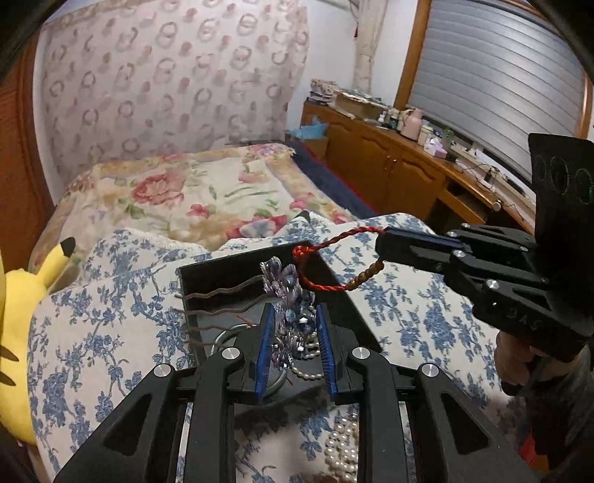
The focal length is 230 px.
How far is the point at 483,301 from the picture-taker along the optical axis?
76 mm

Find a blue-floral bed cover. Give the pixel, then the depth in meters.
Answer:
[111, 334], 0.166 meters

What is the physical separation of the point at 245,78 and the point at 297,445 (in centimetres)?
212.7

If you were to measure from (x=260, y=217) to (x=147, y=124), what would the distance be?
148.3cm

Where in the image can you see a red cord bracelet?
[327,268]

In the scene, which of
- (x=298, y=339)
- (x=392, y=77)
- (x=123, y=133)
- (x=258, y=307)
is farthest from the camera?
(x=392, y=77)

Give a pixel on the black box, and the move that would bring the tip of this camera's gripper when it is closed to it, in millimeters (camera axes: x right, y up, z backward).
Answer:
[349,316], offset (45, -19, -56)

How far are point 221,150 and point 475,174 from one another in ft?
5.38

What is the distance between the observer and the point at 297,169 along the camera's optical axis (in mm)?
1134

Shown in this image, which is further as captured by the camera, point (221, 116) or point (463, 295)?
point (221, 116)

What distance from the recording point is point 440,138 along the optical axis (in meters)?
1.27

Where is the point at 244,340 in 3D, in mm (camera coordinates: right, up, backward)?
(-23, -38, -93)

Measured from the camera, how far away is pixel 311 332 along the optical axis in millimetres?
122

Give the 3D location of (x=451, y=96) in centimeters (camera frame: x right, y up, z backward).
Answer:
(117.3, 117.9, -111.8)

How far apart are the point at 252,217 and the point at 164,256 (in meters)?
0.34

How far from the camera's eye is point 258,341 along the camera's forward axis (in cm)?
9.0

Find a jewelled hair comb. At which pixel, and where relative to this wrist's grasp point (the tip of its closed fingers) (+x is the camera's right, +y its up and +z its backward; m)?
[288,297], offset (-0.005, 0.009, 0.003)

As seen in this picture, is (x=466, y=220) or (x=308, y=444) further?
(x=466, y=220)

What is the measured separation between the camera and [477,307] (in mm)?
79

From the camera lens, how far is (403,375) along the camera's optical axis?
0.228 ft

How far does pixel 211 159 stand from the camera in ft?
3.56
